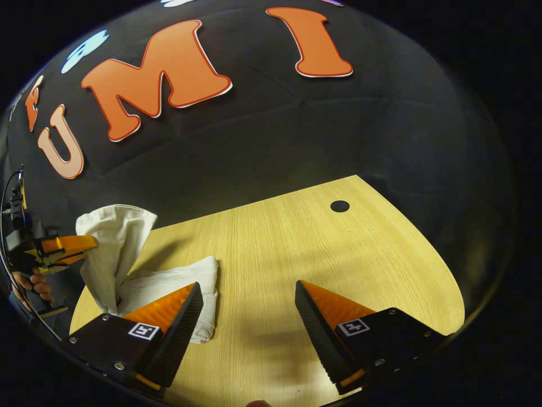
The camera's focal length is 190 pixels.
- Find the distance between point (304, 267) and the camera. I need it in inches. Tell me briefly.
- 13.9 in.
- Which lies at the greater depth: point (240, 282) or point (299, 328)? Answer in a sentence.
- Point (240, 282) is the more distant one.
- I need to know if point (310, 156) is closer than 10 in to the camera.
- No.
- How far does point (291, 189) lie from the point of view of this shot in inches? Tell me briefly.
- Around 22.9 in.
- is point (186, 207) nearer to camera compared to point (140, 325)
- No.
